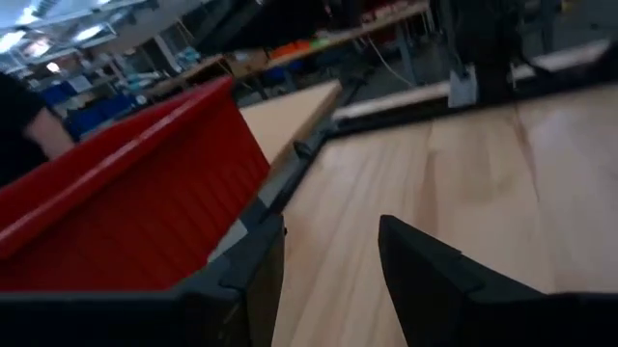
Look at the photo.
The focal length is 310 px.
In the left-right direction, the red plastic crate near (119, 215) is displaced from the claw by 23.6 centimeters left.
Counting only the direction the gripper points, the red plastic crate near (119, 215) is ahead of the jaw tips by 22.9 centimeters.
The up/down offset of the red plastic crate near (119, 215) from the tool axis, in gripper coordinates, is 11.2 centimeters down.
